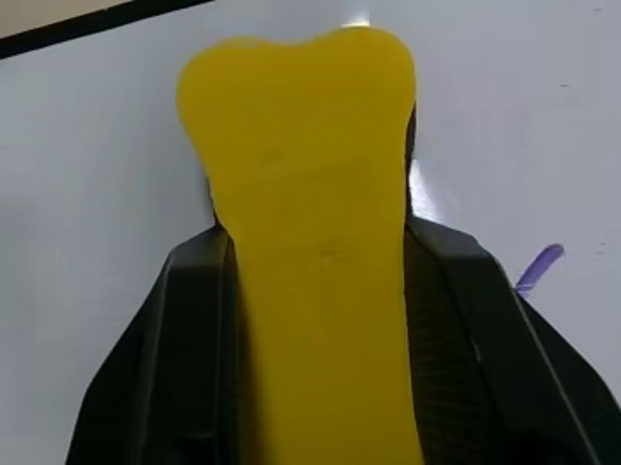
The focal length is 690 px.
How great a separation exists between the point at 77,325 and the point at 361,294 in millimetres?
53

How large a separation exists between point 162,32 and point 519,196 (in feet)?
0.233

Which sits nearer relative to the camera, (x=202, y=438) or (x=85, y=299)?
(x=202, y=438)

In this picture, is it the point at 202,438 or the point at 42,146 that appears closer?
the point at 202,438

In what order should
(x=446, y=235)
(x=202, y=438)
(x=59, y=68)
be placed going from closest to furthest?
1. (x=202, y=438)
2. (x=446, y=235)
3. (x=59, y=68)

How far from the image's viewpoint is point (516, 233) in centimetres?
11.4

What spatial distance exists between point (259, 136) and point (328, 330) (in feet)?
0.093

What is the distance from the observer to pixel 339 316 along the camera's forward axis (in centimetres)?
9.2

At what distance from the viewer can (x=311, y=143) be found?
9.5cm

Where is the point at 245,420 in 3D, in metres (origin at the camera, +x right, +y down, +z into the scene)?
(-0.009, 0.025, 0.092)

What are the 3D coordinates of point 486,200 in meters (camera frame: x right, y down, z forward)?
(0.029, -0.005, 0.116)

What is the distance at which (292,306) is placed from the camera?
0.092 metres

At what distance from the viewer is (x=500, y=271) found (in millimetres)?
81

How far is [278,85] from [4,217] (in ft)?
0.196

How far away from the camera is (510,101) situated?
119 millimetres

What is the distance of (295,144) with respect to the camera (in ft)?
0.313

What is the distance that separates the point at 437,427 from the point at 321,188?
1.32 inches

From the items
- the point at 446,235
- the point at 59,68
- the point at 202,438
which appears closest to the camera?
the point at 202,438

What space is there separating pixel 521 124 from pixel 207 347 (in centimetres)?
7.2

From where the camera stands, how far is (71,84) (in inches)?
4.95

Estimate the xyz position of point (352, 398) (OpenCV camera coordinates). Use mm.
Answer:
(5, 21, 91)

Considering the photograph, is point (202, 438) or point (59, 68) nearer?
point (202, 438)

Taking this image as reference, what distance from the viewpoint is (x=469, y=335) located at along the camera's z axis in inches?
2.80
